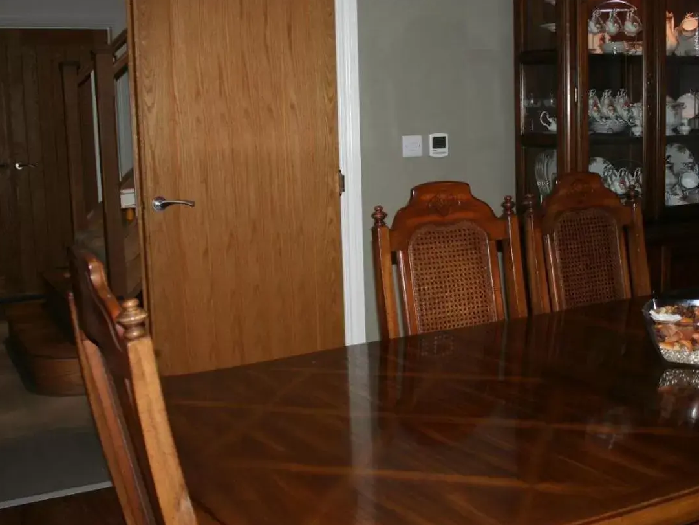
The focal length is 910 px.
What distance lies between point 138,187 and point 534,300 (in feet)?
5.02

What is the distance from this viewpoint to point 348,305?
12.1 ft

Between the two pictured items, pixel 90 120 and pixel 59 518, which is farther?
pixel 90 120

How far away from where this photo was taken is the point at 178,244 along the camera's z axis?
3358 millimetres

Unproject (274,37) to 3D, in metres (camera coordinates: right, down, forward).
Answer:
(-0.28, -0.85, 3.42)

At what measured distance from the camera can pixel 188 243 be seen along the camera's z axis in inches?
133

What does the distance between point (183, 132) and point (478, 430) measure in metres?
2.06

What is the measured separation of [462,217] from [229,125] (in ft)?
4.02

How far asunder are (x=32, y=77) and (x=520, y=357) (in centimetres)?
575

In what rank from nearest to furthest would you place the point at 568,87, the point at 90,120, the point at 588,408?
the point at 588,408 → the point at 568,87 → the point at 90,120

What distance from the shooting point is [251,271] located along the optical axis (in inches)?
137

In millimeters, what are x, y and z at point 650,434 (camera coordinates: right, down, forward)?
(511, 291, 1529)

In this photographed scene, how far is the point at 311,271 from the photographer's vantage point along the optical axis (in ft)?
11.8

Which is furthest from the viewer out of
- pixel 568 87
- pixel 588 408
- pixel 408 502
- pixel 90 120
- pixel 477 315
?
pixel 90 120

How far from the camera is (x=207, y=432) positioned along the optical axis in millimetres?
1638

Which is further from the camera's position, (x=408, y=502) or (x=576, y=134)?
(x=576, y=134)

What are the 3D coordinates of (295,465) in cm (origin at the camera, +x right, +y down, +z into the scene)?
(-8, 32, 147)

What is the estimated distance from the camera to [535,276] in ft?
8.42

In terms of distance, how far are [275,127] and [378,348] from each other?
5.05 ft

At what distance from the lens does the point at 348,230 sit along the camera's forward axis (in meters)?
3.63

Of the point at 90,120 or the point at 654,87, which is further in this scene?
the point at 90,120

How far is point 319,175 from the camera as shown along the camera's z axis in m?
3.56

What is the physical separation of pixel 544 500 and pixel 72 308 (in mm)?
793
